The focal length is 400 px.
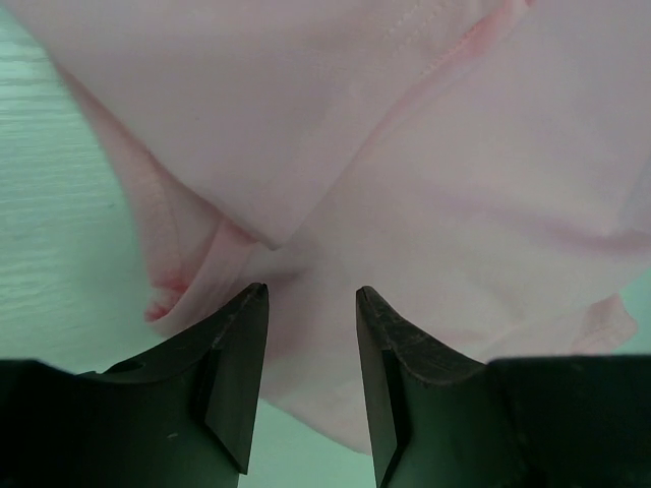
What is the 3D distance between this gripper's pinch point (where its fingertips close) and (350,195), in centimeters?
4.1

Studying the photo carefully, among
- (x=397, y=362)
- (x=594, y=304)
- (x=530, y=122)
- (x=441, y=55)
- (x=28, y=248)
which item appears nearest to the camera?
(x=397, y=362)

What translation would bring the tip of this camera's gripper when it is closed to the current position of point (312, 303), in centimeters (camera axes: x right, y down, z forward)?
(-0.1, 0.6, 1.8)

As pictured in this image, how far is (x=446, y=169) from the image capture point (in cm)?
17.2

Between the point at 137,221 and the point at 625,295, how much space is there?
29.2cm

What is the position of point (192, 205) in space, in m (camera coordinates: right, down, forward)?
(-0.046, -0.015, 0.135)

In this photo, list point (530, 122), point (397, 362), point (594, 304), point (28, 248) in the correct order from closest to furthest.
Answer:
point (397, 362), point (28, 248), point (530, 122), point (594, 304)

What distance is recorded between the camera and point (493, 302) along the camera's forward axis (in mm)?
210

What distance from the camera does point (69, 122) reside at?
115mm

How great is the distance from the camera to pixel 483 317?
21.1 cm

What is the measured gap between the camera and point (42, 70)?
0.109 metres

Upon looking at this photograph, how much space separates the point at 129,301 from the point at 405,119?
0.123 metres

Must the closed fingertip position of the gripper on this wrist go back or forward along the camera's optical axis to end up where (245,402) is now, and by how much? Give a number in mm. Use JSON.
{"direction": "back", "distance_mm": 39}

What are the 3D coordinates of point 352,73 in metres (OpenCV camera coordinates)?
(0.009, -0.063, 0.141)

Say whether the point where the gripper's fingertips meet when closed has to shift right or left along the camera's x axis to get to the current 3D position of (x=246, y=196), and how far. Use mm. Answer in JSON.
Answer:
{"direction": "left", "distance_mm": 23}

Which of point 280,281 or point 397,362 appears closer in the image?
point 397,362

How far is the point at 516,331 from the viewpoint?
225 mm

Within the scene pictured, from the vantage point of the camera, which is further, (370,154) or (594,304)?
(594,304)

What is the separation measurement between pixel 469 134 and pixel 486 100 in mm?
16

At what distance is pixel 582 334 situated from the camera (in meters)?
0.253

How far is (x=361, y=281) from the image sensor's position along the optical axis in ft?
0.568

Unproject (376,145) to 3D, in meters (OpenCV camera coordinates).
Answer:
(0.019, -0.040, 0.155)

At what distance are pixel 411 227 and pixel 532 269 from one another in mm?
85

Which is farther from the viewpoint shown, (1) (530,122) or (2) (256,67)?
(1) (530,122)

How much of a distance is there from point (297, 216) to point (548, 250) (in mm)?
144

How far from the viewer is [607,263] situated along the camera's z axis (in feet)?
0.769
